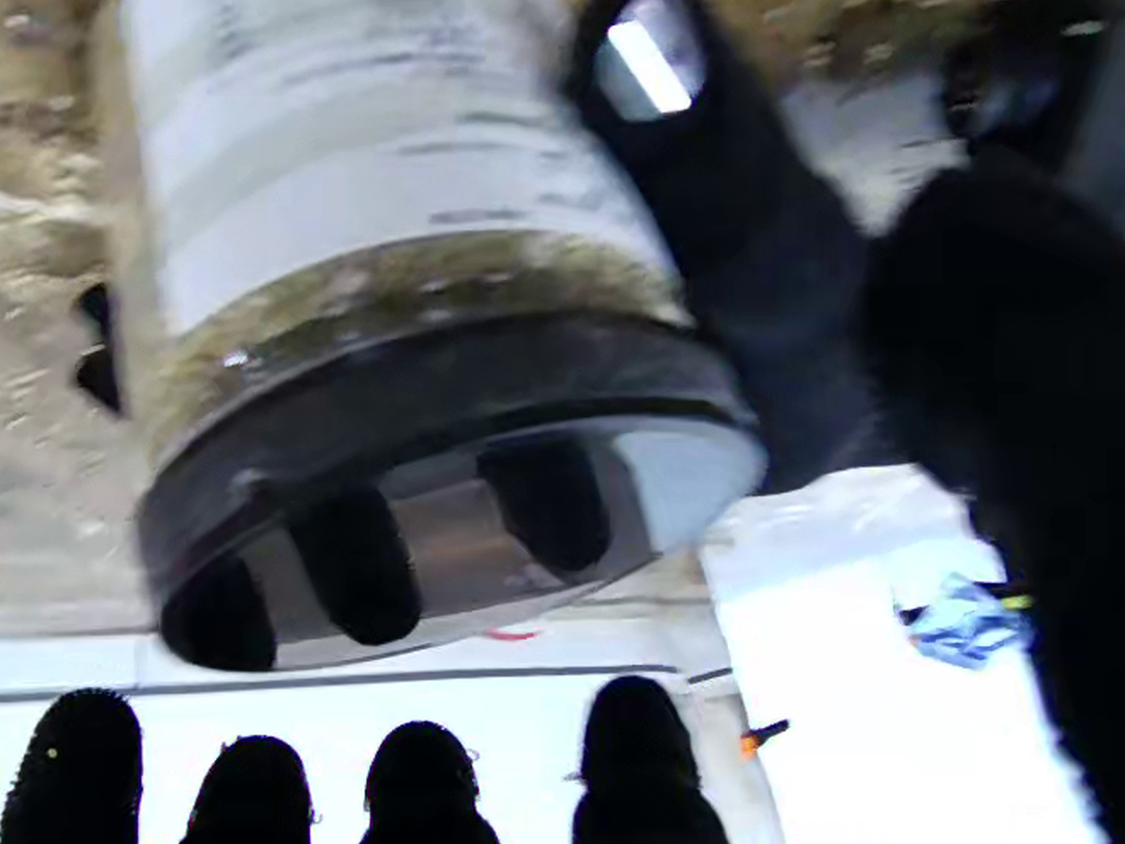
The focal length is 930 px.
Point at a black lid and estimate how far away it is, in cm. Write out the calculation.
Location: (588, 413)
Opposite edges: (144, 566), (743, 401)
Size in the image = √((743 − 144)² + (566 − 401)²) = 621 px
Real size ≈ 7.2 cm
Distance = focal length × real size ÷ size in the image = 930 × 7.2 ÷ 621 = 10.8 cm
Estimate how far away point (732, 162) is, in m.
0.12
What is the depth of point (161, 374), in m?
0.11
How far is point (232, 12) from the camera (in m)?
0.12
